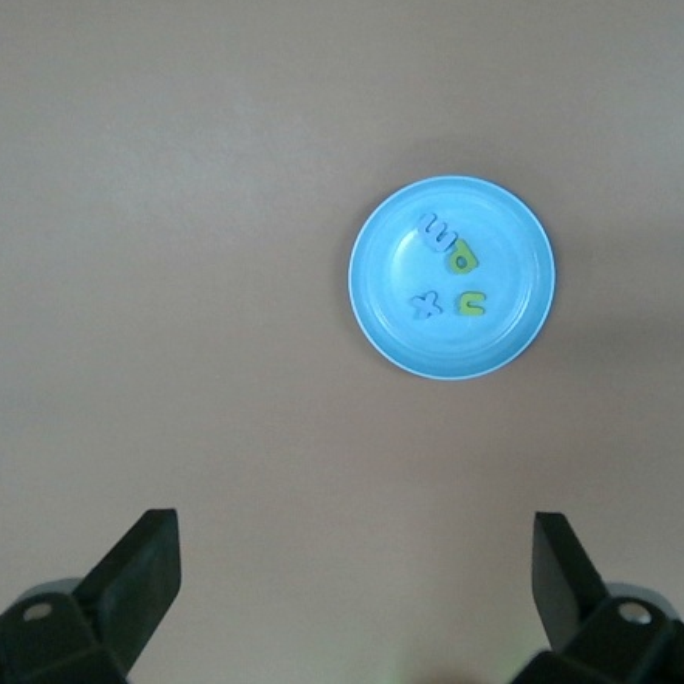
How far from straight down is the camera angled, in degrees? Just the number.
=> 15
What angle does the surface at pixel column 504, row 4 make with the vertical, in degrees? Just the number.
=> 90
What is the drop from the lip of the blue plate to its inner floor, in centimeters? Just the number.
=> 2.1
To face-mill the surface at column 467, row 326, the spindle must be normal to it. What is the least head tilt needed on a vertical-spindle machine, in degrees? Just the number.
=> 1
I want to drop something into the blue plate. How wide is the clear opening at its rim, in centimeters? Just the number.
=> 18.8
